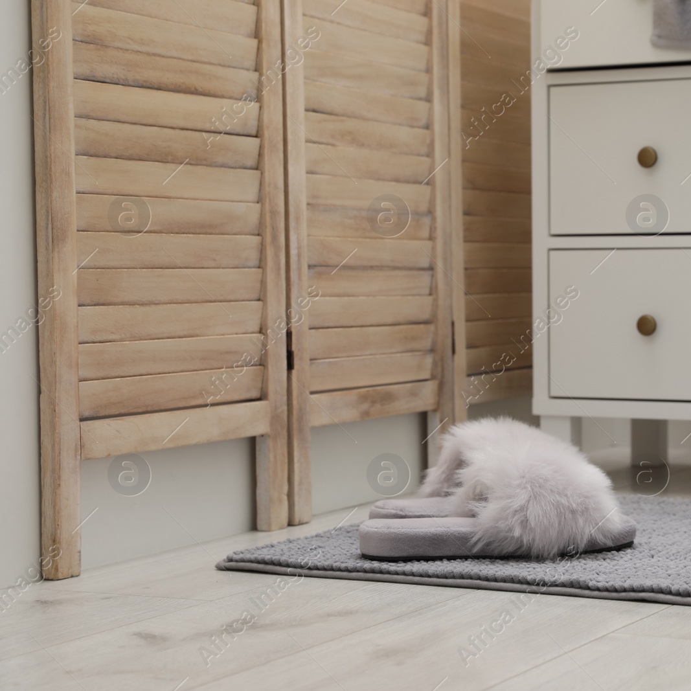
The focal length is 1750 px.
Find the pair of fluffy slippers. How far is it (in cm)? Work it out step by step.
Location: (500, 500)
Opposite edges: (360, 528), (611, 490)
Size in pixels = sqrt((611 - 360)**2 + (528 - 490)**2) = 254 px
Physical size ~ 25.3 cm
Distance = focal length * physical size / size in pixels = 1750 * 25.3 / 254 = 174.3 cm
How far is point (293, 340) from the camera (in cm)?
200.4
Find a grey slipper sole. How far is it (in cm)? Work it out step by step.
Location: (453, 539)
Opposite edges: (360, 539), (633, 539)
Size in pixels = 633 - 360 = 273 px
Physical size ~ 27.3 cm
Distance = focal length * physical size / size in pixels = 1750 * 27.3 / 273 = 175.0 cm
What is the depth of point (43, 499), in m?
1.709
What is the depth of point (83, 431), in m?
1.734
